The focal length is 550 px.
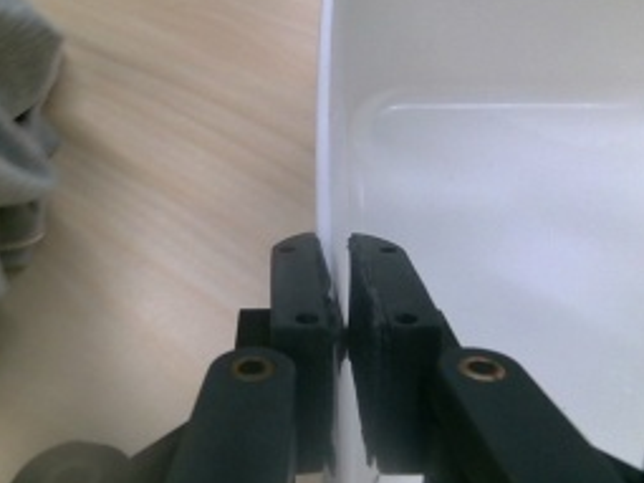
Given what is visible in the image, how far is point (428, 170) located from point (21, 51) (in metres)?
0.16

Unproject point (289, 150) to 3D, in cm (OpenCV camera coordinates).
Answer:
(-1.5, -3.9, 23.7)

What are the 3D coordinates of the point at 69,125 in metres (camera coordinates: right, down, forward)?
(-0.116, -0.053, 0.244)

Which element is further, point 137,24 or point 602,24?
point 137,24

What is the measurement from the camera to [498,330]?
197mm

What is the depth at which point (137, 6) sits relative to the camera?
0.29 metres

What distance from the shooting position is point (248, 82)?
258 mm

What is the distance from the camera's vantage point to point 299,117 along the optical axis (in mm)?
247

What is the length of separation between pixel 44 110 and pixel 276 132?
111mm

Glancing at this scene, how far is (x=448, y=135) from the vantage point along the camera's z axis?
0.788 feet

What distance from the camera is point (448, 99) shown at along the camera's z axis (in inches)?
9.77

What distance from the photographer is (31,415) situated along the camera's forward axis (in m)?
0.18

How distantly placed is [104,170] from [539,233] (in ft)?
0.59

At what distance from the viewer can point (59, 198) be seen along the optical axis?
224 millimetres

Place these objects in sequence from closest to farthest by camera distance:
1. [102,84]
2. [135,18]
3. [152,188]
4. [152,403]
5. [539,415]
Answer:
[539,415], [152,403], [152,188], [102,84], [135,18]

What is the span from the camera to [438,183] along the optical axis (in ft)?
0.75

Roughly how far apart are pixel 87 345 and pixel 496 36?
202mm

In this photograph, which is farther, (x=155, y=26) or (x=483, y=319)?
(x=155, y=26)

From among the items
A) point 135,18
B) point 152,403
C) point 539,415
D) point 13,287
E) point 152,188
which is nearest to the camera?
point 539,415

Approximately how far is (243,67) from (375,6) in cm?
7.5

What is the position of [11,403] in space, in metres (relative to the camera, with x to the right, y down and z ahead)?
(-0.107, 0.056, 0.179)
